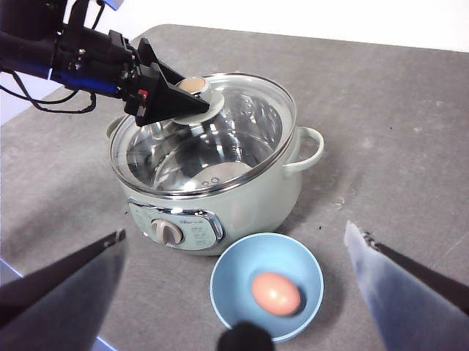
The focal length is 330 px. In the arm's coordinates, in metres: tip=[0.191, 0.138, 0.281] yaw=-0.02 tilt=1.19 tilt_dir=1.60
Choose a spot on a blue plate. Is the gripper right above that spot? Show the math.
Blue plate: at (223, 292)
Spot straight below the gripper: below the picture
Error right in the picture ≈ -0.045 m
Error up in the picture ≈ 0.100 m
Picture right, in the arm's axes = (cos(yaw), sin(yaw)) = (cos(-0.02), sin(-0.02)) = (1.000, -0.020)
Picture up, in the arm's axes = (-sin(yaw), cos(yaw)) = (0.020, 1.000)
Move = error right · picture right + error up · picture up = -0.045 · (1.000, -0.020) + 0.100 · (0.020, 1.000) = (-0.043, 0.101) m
Goal = tip + move = (0.191, 0.138) + (-0.043, 0.101) = (0.148, 0.239) m
Length of the move = √((-0.043)² + 0.101²) = 0.110 m
Lined up (within 0.02 m)? 0.110 ≥ 0.02, so no
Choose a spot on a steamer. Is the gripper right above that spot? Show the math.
Steamer: at (256, 197)
Spot straight below the gripper: below the picture
Error right in the picture ≈ 0.000 m
Error up in the picture ≈ 0.171 m
Picture right, in the arm's axes = (cos(yaw), sin(yaw)) = (cos(-0.02), sin(-0.02)) = (1.000, -0.020)
Picture up, in the arm's axes = (-sin(yaw), cos(yaw)) = (0.020, 1.000)
Move = error right · picture right + error up · picture up = 0.000 · (1.000, -0.020) + 0.171 · (0.020, 1.000) = (0.003, 0.171) m
Goal = tip + move = (0.191, 0.138) + (0.003, 0.171) = (0.194, 0.309) m
Length of the move = √(0.003² + 0.171²) = 0.171 m
Lined up (within 0.02 m)? 0.171 ≥ 0.02, so no
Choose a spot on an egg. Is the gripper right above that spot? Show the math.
Egg: at (276, 292)
Spot straight below the gripper: below the picture
Error right in the picture ≈ 0.013 m
Error up in the picture ≈ 0.094 m
Picture right, in the arm's axes = (cos(yaw), sin(yaw)) = (cos(-0.02), sin(-0.02)) = (1.000, -0.020)
Picture up, in the arm's axes = (-sin(yaw), cos(yaw)) = (0.020, 1.000)
Move = error right · picture right + error up · picture up = 0.013 · (1.000, -0.020) + 0.094 · (0.020, 1.000) = (0.015, 0.094) m
Goal = tip + move = (0.191, 0.138) + (0.015, 0.094) = (0.206, 0.232) m
Length of the move = √(0.015² + 0.094²) = 0.095 m
Lined up (within 0.02 m)? 0.095 ≥ 0.02, so no
